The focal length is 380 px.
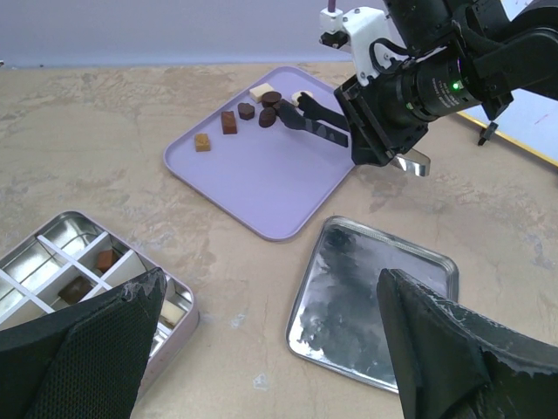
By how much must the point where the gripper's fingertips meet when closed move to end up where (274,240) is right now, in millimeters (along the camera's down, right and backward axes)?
(13, -6, -326)

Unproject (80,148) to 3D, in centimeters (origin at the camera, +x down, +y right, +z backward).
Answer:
(-8.3, -27.1, -52.6)

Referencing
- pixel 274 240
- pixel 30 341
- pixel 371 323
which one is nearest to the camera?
pixel 30 341

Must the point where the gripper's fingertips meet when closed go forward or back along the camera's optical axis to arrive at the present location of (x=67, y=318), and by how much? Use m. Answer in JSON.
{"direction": "back", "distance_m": 0.054}

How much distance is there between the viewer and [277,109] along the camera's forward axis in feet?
1.899

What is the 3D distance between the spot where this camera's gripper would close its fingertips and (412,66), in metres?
0.277

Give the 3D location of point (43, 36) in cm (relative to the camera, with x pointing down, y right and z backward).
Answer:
(-26.9, -36.6, -60.0)

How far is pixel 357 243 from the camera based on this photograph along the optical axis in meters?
0.481

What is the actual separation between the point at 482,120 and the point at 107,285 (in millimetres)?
608

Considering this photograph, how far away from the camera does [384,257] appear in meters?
0.473

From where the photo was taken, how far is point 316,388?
384 mm

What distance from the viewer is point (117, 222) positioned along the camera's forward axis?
0.470 m

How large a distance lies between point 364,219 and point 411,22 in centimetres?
27.1

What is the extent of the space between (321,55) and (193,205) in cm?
40.7

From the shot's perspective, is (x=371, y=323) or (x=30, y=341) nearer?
(x=30, y=341)

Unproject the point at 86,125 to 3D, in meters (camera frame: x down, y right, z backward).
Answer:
(-0.121, -0.275, -0.552)

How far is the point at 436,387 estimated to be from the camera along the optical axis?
0.100 meters

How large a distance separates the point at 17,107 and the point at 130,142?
6.88 inches

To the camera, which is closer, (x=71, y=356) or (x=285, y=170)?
(x=71, y=356)

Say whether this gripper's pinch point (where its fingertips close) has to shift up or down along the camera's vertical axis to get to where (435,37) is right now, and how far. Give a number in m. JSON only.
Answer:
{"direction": "up", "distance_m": 0.163}

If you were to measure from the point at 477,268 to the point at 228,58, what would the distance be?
1.762 ft

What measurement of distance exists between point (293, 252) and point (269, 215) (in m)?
0.061

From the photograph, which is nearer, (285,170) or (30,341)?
(30,341)

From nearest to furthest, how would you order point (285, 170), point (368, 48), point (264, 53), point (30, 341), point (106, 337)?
point (30, 341), point (106, 337), point (368, 48), point (285, 170), point (264, 53)

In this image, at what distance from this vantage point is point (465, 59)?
285 mm

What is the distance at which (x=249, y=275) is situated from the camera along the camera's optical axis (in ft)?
1.470

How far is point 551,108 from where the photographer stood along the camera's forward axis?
0.571 meters
